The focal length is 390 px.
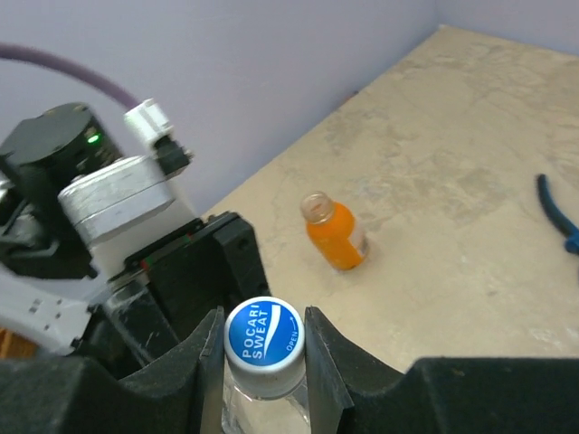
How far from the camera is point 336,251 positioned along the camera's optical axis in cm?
50.9

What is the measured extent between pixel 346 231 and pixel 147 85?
427mm

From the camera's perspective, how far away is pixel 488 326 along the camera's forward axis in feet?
1.351

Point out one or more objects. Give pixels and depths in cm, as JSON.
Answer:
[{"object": "orange bottle", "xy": [336, 234], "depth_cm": 49.1}, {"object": "blue cap", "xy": [265, 334], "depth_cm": 12.2}]

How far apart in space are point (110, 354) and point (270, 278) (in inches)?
9.67

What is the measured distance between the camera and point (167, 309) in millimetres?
218

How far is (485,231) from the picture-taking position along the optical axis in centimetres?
47.7

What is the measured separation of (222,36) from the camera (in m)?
0.663

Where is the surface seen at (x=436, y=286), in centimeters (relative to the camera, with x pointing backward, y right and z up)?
(-46.7, 17.2, -8.1)

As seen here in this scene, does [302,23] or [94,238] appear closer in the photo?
[94,238]

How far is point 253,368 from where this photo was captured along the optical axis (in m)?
0.115

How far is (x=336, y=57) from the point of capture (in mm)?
756

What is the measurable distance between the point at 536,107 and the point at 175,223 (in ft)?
1.789

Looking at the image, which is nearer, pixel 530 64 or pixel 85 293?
pixel 530 64

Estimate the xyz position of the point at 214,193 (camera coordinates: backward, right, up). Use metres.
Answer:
(-0.810, -0.155, 0.050)

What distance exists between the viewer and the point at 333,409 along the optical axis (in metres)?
0.069

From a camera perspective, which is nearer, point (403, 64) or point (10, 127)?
point (10, 127)

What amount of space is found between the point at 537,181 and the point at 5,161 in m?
0.522
